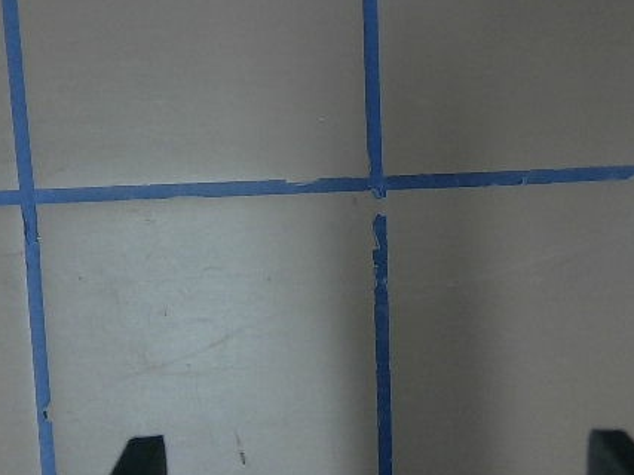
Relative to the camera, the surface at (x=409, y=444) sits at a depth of 509 mm.
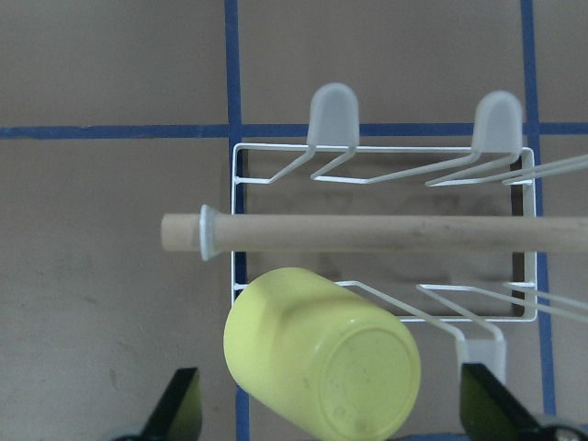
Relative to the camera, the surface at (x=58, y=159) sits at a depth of 318 mm.
